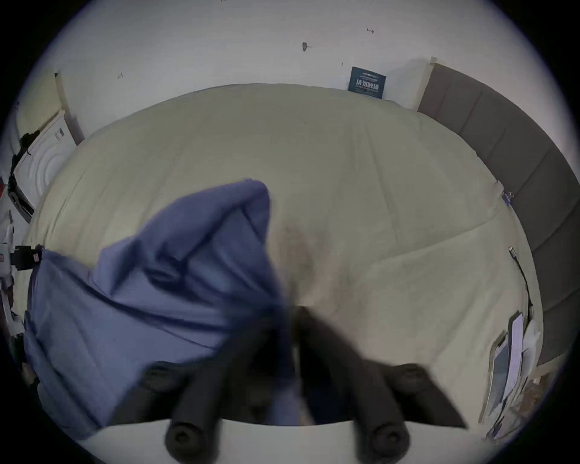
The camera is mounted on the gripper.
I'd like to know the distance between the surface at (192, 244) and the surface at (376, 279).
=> 14.8 centimeters
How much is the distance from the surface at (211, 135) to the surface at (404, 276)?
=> 30.8 centimeters
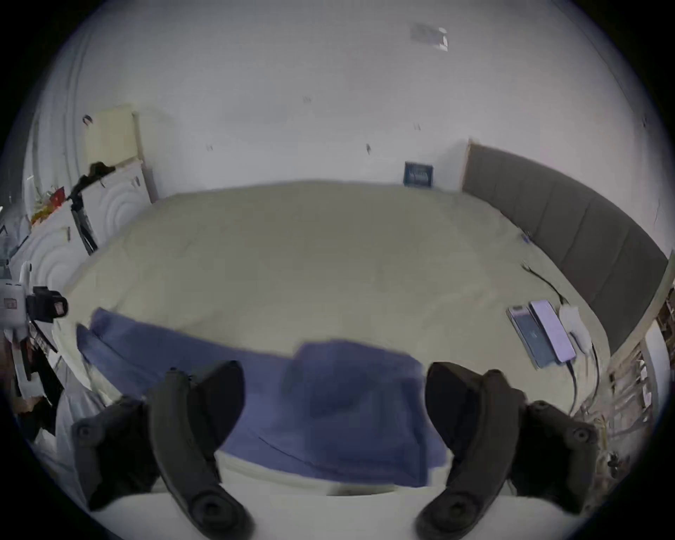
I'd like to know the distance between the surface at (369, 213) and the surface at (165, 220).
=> 88.8 centimeters
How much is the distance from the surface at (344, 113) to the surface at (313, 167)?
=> 35.7 centimeters
